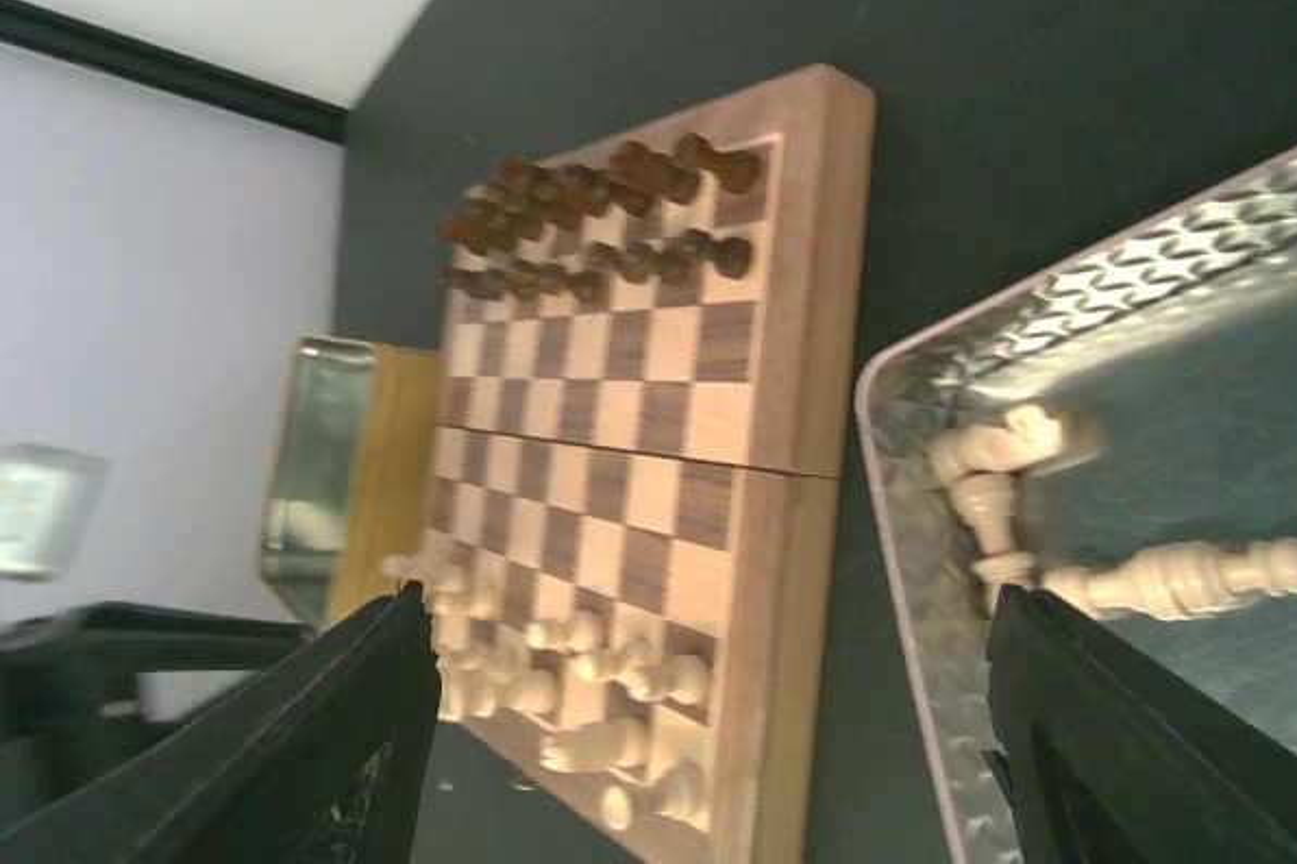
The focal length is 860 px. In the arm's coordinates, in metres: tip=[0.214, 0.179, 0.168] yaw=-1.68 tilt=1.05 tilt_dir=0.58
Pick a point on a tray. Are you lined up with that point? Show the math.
Tray: pixel (1221, 336)
Spot straight below the gripper: (1209, 614)
Error right in the image ~ 0.010 m
Error up in the image ~ 0.064 m
Image right, in the arm's axes = (cos(yaw), sin(yaw)) = (cos(-1.68), sin(-1.68)) = (-0.109, -0.994)
Image up, in the arm's axes = (-sin(yaw), cos(yaw)) = (0.994, -0.109)
Move = error right * image right + error up * image up = 0.010 * (-0.109, -0.994) + 0.064 * (0.994, -0.109) = (0.063, -0.017) m
New position = tip + move = (0.214, 0.179) + (0.063, -0.017) = (0.277, 0.162) m
Length of the move = sqrt(0.063**2 + (-0.017)**2) = 0.065 m
Lined up (within 0.02 m)? 0.065 >= 0.02, so no
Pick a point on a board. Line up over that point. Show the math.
Board: pixel (636, 466)
Spot straight below the gripper: (1209, 614)
Error right in the image ~ -0.196 m
Error up in the image ~ 0.054 m
Image right, in the arm's axes = (cos(yaw), sin(yaw)) = (cos(-1.68), sin(-1.68)) = (-0.109, -0.994)
Image up, in the arm's axes = (-sin(yaw), cos(yaw)) = (0.994, -0.109)
Move = error right * image right + error up * image up = -0.196 * (-0.109, -0.994) + 0.054 * (0.994, -0.109) = (0.075, 0.189) m
New position = tip + move = (0.214, 0.179) + (0.075, 0.189) = (0.289, 0.368) m
Length of the move = sqrt(0.075**2 + 0.189**2) = 0.203 m
Lined up to begin with (within 0.02 m)? 0.203 >= 0.02, so no
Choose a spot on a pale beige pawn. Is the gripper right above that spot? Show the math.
Pale beige pawn: pixel (675, 797)
Spot straight below the gripper: (1209, 614)
Error right in the image ~ -0.163 m
Error up in the image ~ -0.059 m
Image right, in the arm's axes = (cos(yaw), sin(yaw)) = (cos(-1.68), sin(-1.68)) = (-0.109, -0.994)
Image up, in the arm's axes = (-sin(yaw), cos(yaw)) = (0.994, -0.109)
Move = error right * image right + error up * image up = -0.163 * (-0.109, -0.994) + (-0.059) * (0.994, -0.109) = (-0.041, 0.168) m
New position = tip + move = (0.214, 0.179) + (-0.041, 0.168) = (0.173, 0.347) m
Length of the move = sqrt((-0.041)**2 + 0.168**2) = 0.173 m
Lined up (within 0.02 m)? 0.173 >= 0.02, so no
